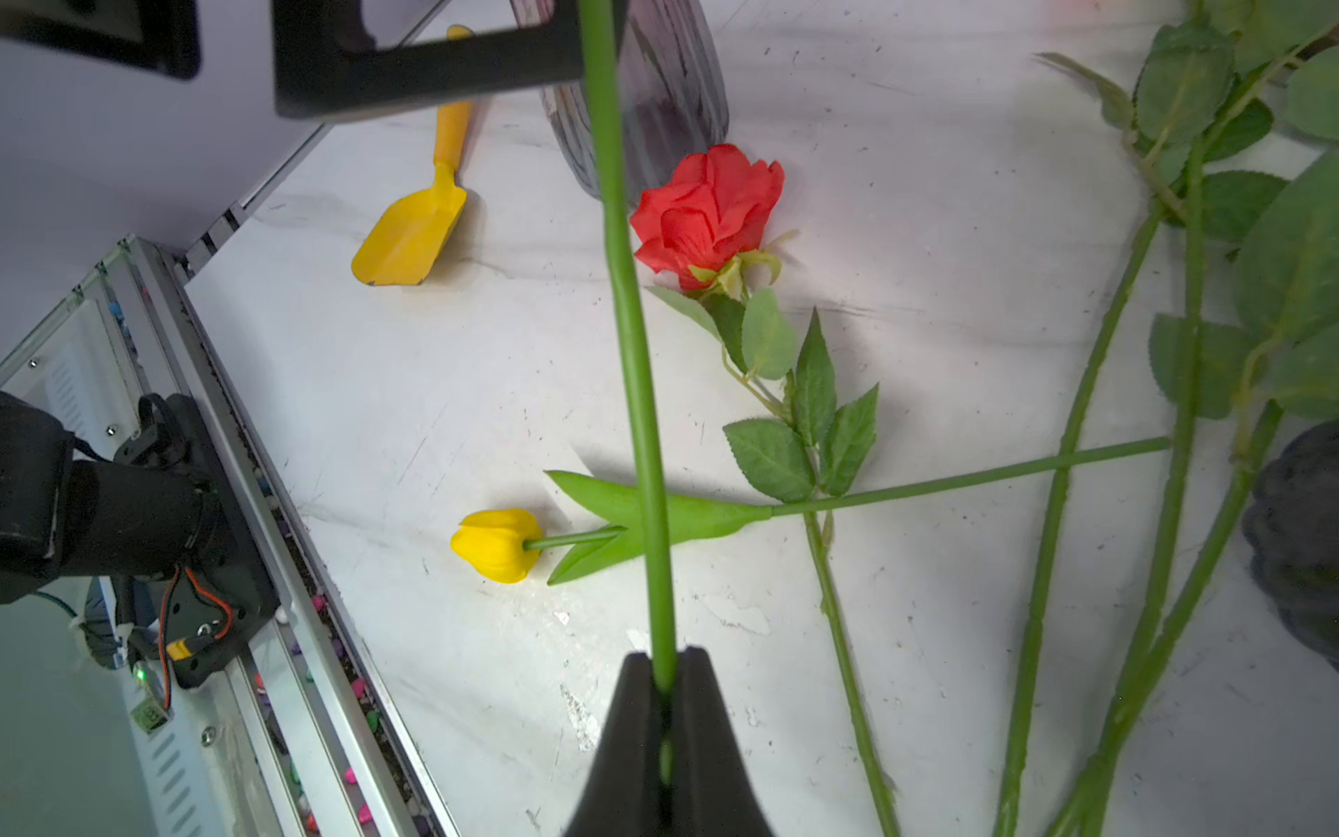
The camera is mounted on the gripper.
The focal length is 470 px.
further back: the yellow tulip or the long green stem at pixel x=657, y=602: the yellow tulip
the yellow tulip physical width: 0.041 m
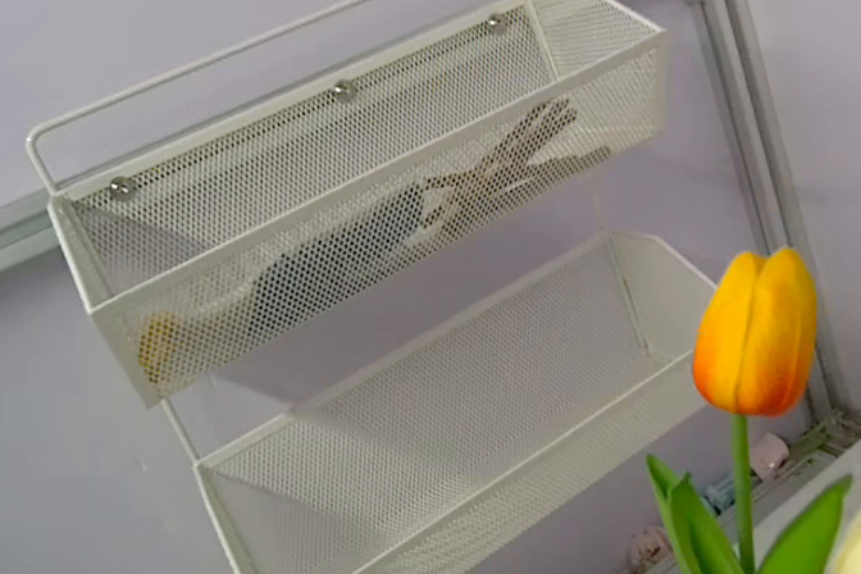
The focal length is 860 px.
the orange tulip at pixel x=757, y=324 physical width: 0.030 m
